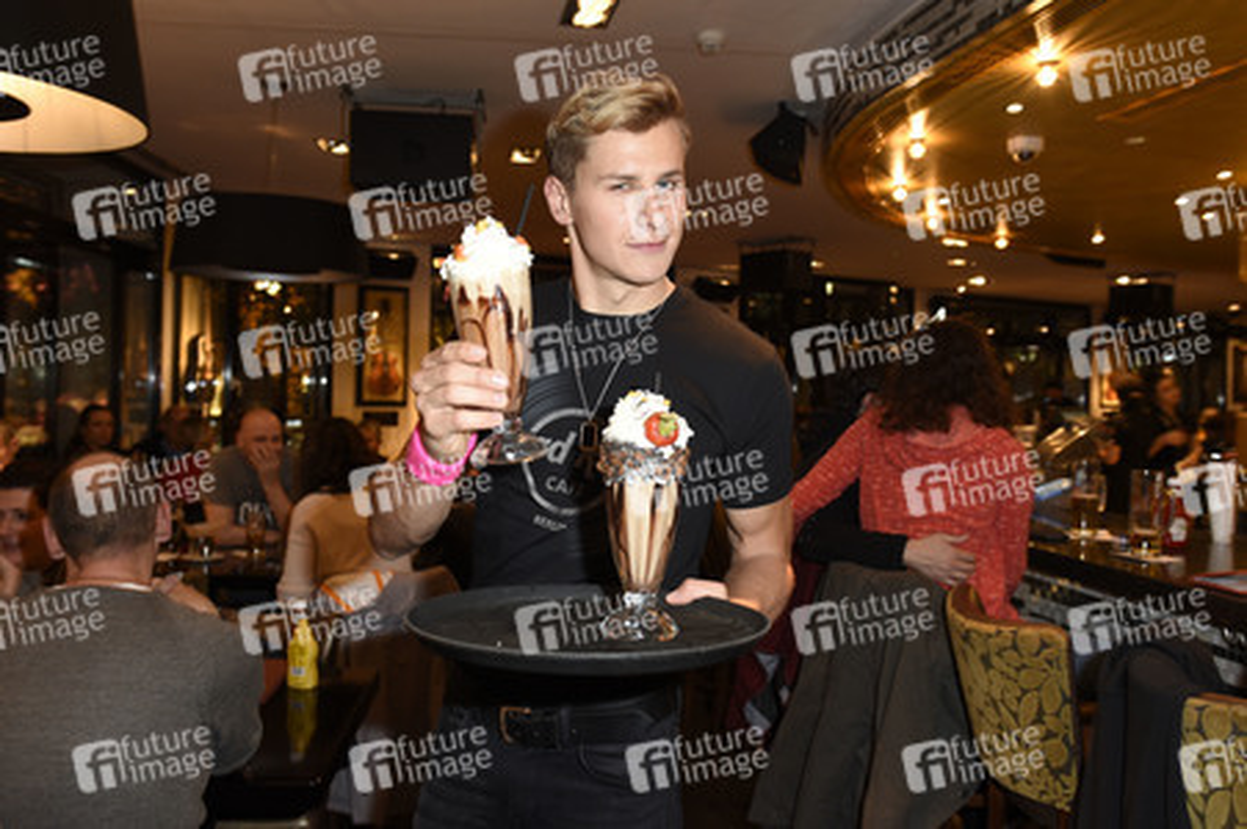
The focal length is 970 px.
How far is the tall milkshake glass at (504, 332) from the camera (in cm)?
94.0
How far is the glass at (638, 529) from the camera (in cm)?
97.5
